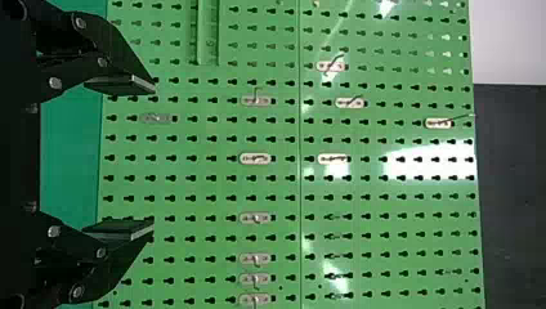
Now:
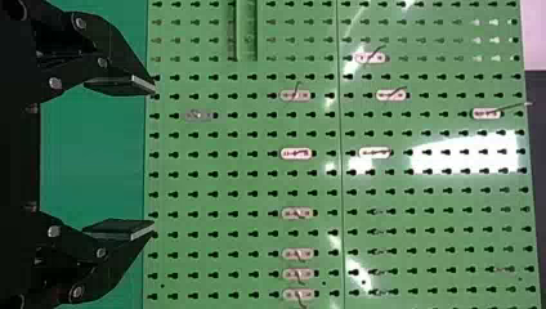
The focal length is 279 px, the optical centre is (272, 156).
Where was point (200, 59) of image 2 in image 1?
[160, 62]
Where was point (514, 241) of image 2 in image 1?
[462, 245]
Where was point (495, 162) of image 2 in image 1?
[445, 170]
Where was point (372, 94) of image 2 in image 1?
[332, 102]
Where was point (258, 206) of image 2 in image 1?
[216, 211]
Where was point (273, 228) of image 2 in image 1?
[231, 233]
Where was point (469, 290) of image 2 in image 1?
[420, 292]
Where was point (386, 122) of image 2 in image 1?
[345, 129]
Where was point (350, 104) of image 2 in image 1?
[310, 111]
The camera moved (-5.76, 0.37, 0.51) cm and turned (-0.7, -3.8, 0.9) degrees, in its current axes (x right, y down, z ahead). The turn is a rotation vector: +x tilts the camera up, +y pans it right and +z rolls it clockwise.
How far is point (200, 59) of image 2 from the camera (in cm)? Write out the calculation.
Match in image 1: (160, 62)
Lens distortion: small
Without the rotation = (160, 62) rotated by (0.7, 3.8, -0.9) degrees = (179, 62)
Disparity in x = 179 − 200 = -21 px
Pixels from centre = 179 − 272 = -93 px
Depth = (focal length × move right − pixels from centre × move ahead) ÷ disparity = (279 × (-5.76) − (-93) × 0.51) ÷ (-21) = (-1607.04 − (-47.43)) ÷ (-21) = -1559.61 ÷ (-21) = 74.3 cm
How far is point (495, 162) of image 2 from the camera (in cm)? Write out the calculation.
Match in image 1: (445, 170)
Lens distortion: small
Without the rotation = (445, 170) rotated by (0.7, 3.8, -0.9) degrees = (472, 164)
Disparity in x = 472 − 495 = -23 px
Pixels from centre = 472 − 272 = 200 px
Depth = (focal length × move right − pixels from centre × move ahead) ÷ disparity = (279 × (-5.76) − 200 × 0.51) ÷ (-23) = (-1607.04 − 102) ÷ (-23) = -1709.04 ÷ (-23) = 74.3 cm
